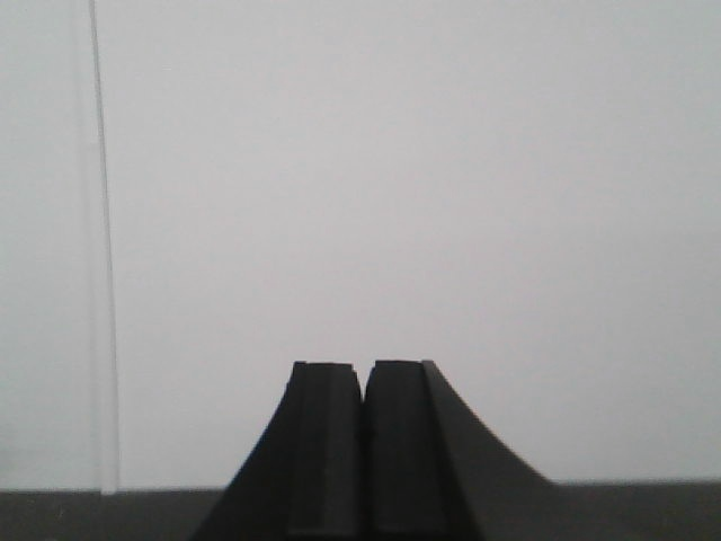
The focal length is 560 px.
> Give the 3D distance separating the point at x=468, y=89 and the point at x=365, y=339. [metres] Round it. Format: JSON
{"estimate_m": 0.45}
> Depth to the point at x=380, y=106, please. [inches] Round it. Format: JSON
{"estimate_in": 37}
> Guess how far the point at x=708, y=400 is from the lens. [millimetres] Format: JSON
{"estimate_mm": 912}
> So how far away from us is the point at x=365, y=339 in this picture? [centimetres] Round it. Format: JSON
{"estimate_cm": 94}
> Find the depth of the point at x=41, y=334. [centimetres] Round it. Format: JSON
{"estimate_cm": 96}
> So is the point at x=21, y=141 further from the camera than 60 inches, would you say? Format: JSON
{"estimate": false}
